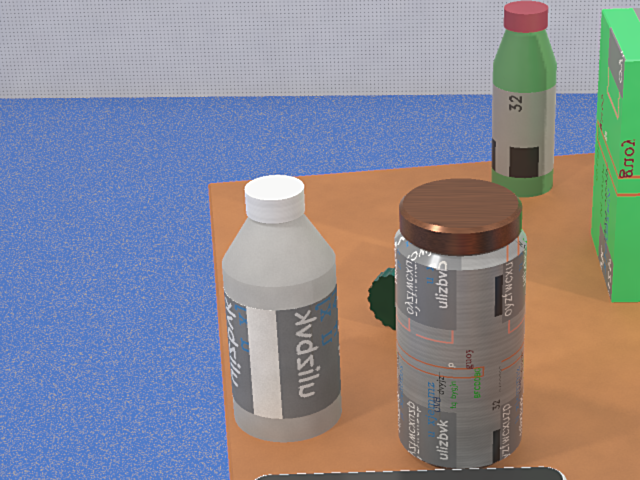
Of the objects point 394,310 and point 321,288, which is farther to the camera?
point 394,310

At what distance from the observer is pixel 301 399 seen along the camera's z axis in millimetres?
758

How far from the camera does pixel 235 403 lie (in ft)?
2.56

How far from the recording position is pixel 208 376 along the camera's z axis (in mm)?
2356

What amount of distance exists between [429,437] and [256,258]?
12.5cm

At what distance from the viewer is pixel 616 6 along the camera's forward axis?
3.29 metres

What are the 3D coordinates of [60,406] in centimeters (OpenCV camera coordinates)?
(-41.1, 26.3, 229.5)

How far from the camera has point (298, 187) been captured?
0.73 m

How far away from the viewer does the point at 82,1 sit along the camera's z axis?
3.40 m

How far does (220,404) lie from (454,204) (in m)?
1.62

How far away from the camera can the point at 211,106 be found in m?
3.42

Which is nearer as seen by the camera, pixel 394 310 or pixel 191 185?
pixel 394 310

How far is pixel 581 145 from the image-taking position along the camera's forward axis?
3126mm

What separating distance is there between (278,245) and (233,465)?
0.12 meters

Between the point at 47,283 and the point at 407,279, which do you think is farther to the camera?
the point at 47,283

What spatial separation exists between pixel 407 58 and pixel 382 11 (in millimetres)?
128

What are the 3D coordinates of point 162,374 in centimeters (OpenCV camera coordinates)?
(-25.7, 22.0, 236.7)

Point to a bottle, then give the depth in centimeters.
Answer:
(524, 102), 99.2 centimeters
